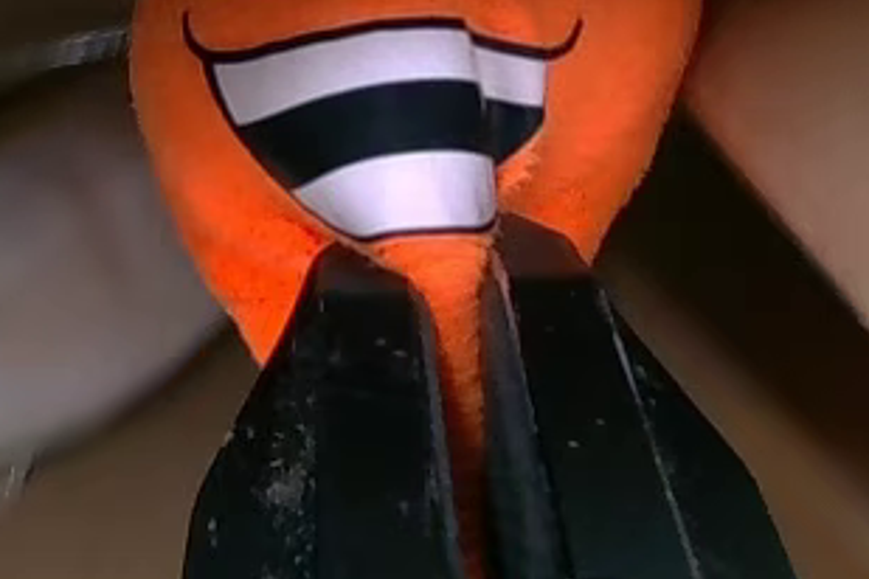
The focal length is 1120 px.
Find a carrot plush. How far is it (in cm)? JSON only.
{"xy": [417, 21], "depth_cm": 9.7}
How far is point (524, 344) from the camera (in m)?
0.08
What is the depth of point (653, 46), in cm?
11.2
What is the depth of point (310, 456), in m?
0.07
